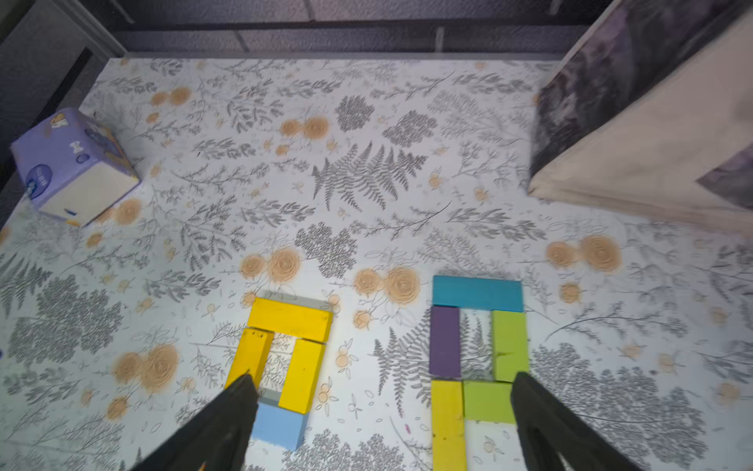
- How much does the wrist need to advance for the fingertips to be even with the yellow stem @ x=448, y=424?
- Something like 8.1 centimetres.
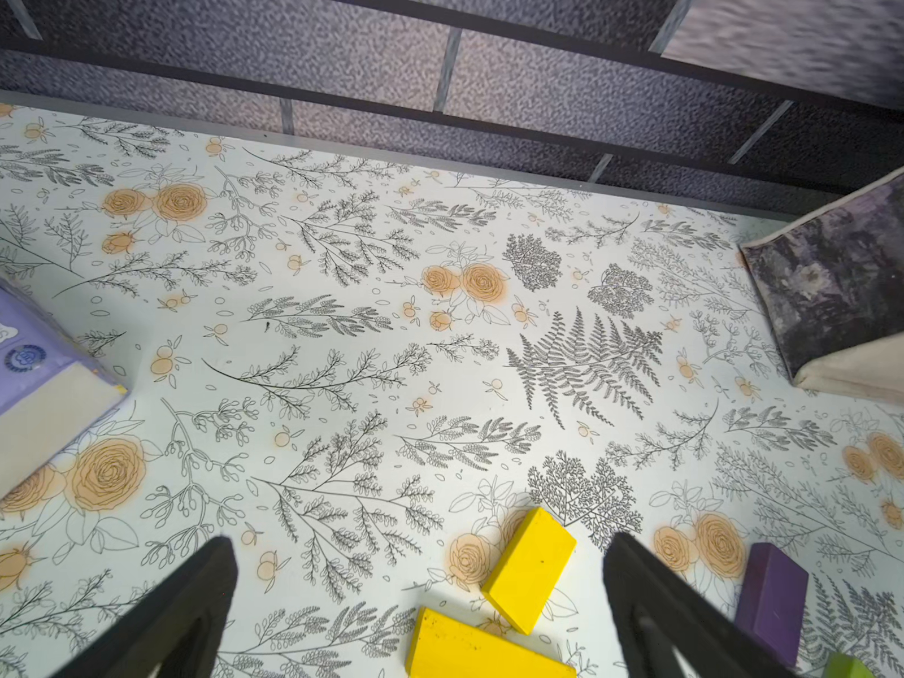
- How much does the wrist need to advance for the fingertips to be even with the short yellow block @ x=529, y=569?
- Something like 8.3 centimetres.
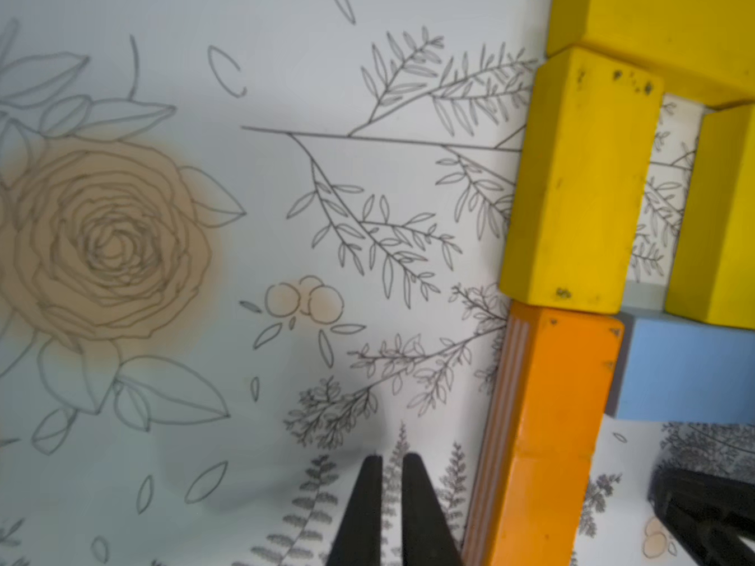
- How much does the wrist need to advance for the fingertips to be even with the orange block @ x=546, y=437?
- Something like 0.7 centimetres.
